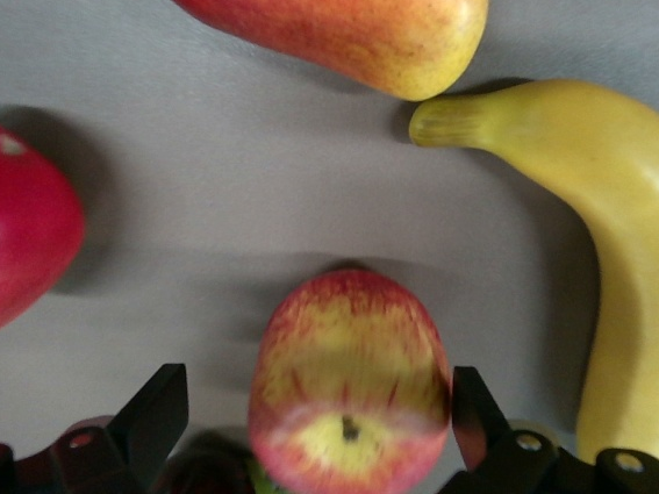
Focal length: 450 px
Q1. If I want a cropped picture showing the apple at (350, 384) without the plain red fruit at (13, 238), should I cut from the right or left side?
A1. left

Q2. After trading the spots of the apple at (350, 384) and the banana at (640, 273), which way would the apple at (350, 384) have moved in the picture, left or right?
A2. right

Q3. From the camera's view, which side of the banana at (640, 273) should you push, left or right, to slide it toward the plain red fruit at (13, 238)?
A3. right

